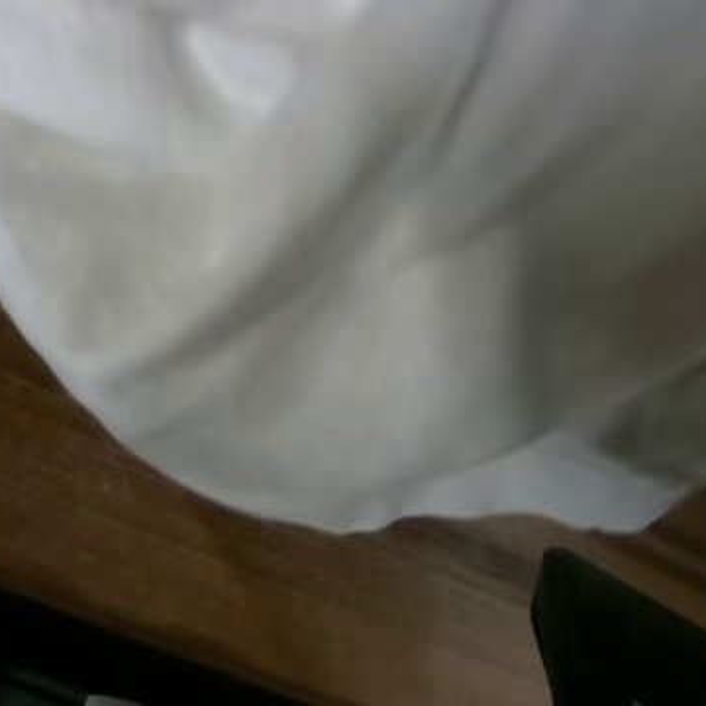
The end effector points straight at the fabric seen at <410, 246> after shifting two centimetres right and four centimetres up.
